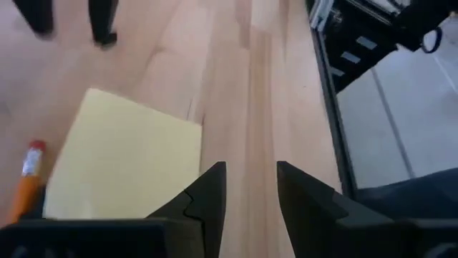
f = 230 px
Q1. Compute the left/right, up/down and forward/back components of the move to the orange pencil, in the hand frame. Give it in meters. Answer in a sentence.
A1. The fingertips need to go 0.117 m to the left, 0.011 m down and 0.008 m forward.

